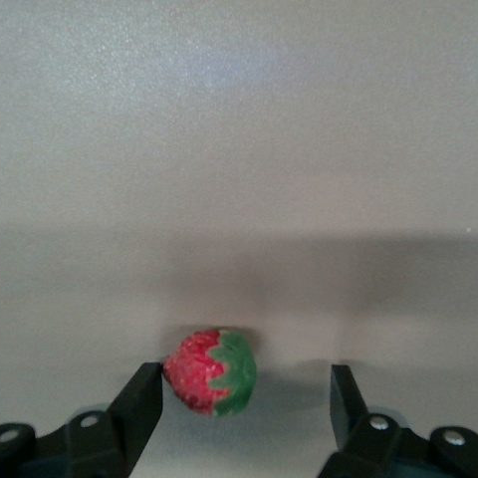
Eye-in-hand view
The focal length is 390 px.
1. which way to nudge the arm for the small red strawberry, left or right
Hmm, left.
